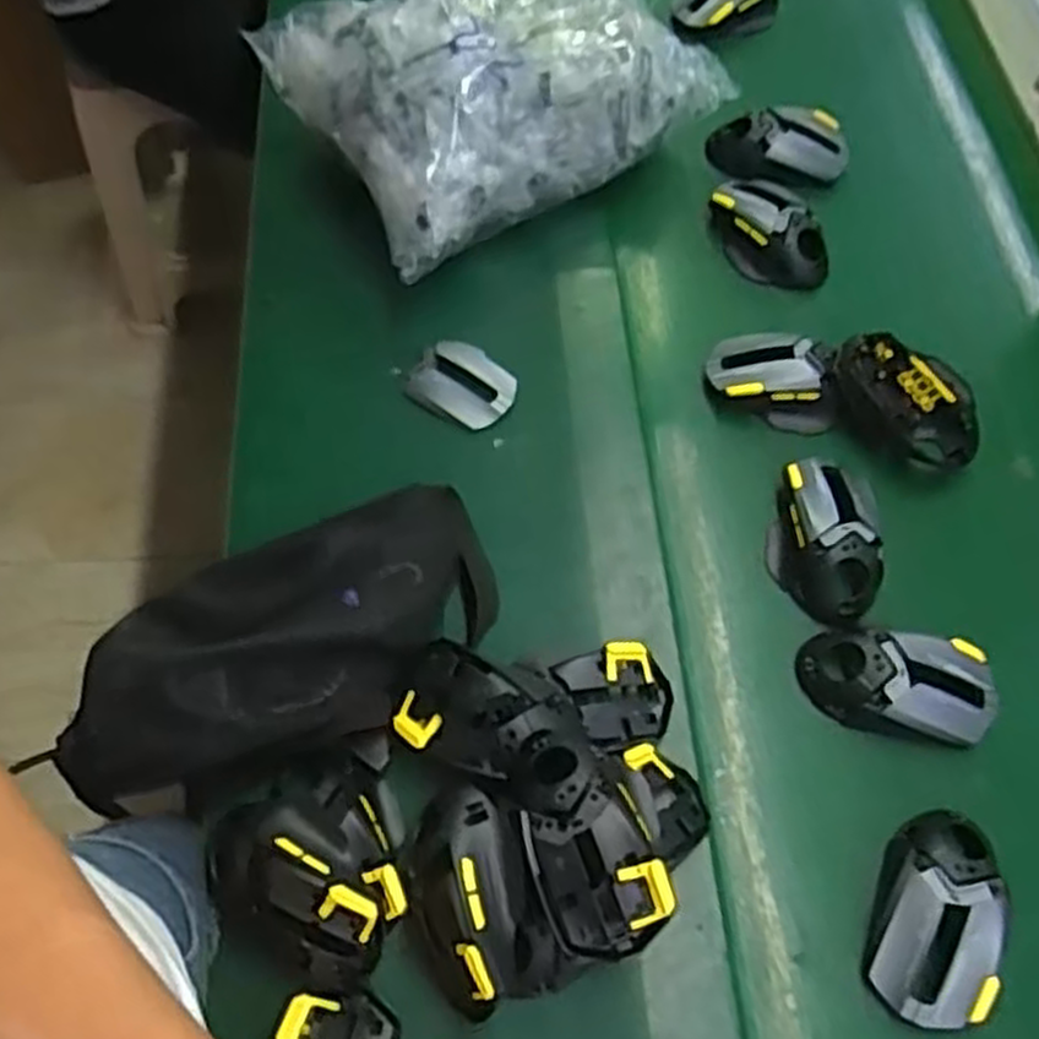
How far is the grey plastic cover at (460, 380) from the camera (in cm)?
71.3
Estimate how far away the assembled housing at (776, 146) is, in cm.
82.5
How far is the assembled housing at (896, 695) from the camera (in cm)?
60.1
